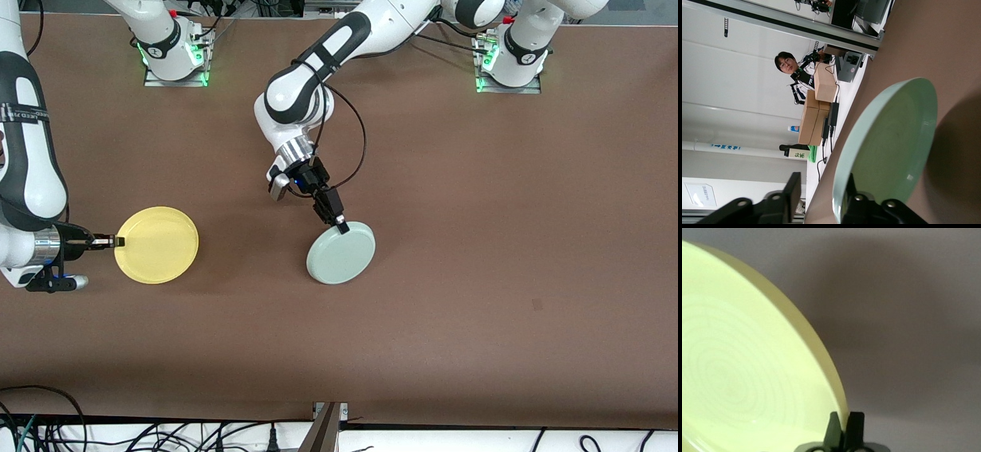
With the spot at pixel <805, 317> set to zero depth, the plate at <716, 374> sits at -10.9cm.
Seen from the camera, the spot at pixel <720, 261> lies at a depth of 13.5cm.
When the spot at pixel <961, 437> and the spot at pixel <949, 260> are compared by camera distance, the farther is the spot at pixel <961, 437>.
